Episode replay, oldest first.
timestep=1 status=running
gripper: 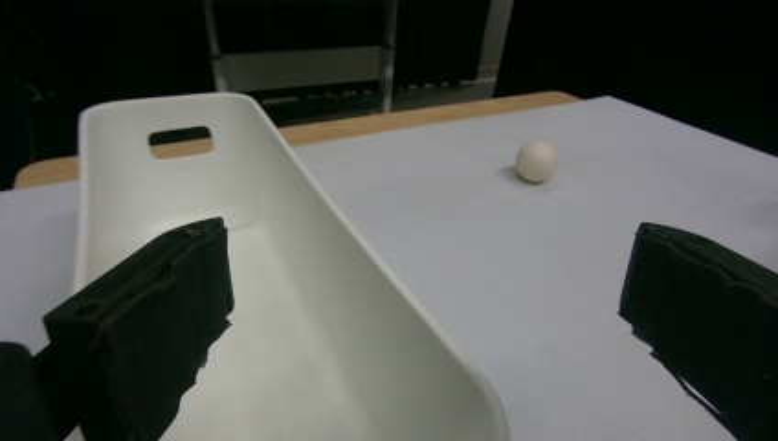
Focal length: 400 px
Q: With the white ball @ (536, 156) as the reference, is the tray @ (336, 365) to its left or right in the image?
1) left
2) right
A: 1) left
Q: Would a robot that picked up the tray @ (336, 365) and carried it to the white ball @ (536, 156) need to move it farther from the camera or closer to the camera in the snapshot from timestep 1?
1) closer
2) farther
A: 2) farther
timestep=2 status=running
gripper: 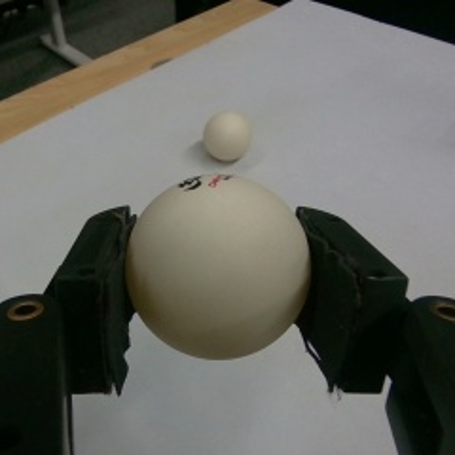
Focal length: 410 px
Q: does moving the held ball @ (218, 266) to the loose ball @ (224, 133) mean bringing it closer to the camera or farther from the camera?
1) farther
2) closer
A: 1) farther
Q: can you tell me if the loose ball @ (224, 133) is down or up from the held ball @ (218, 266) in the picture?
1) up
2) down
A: 1) up
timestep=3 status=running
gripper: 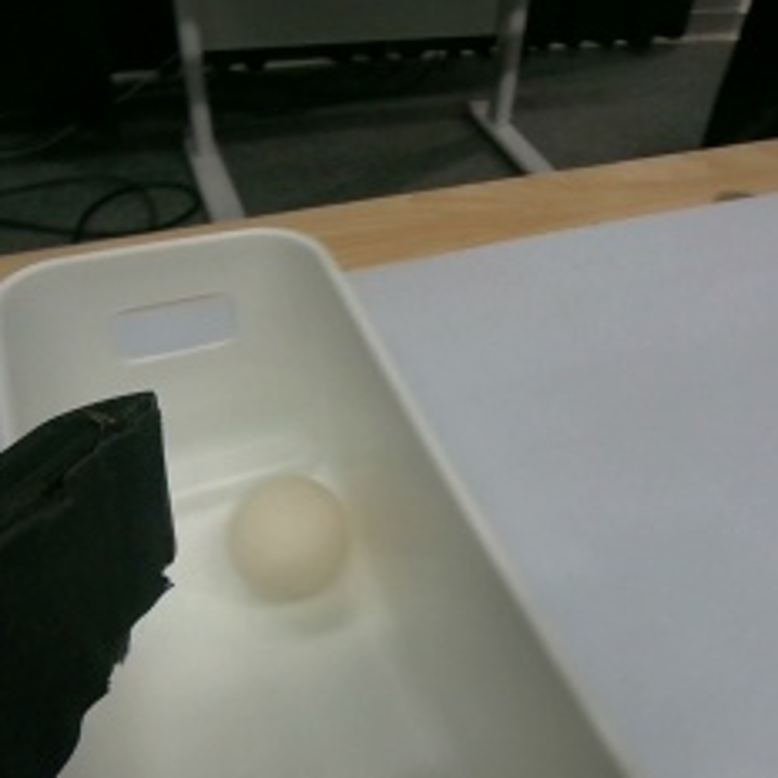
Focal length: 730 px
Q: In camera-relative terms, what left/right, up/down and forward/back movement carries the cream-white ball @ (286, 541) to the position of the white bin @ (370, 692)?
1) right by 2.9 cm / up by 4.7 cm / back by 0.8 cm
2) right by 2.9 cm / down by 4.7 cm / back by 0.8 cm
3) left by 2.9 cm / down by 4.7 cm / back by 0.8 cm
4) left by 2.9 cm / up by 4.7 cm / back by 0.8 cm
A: 2) right by 2.9 cm / down by 4.7 cm / back by 0.8 cm
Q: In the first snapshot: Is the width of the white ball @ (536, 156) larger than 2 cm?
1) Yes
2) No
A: 1) Yes
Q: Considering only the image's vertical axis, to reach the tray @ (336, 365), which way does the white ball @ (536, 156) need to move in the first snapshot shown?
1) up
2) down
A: 2) down
